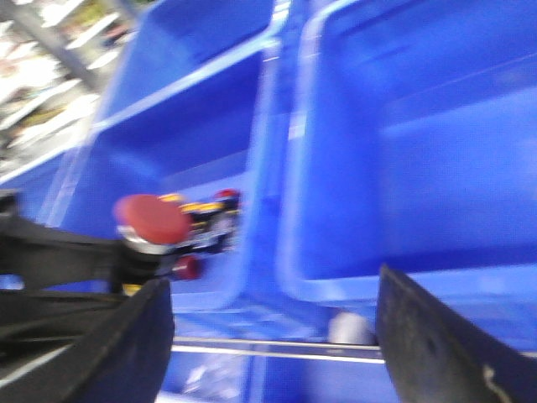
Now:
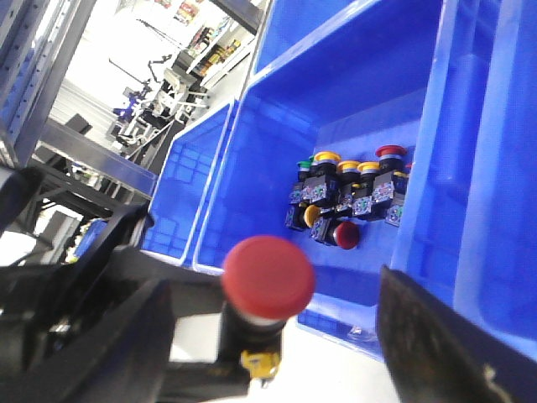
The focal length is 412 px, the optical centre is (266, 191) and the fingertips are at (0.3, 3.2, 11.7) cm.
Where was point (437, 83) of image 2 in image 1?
[263, 131]
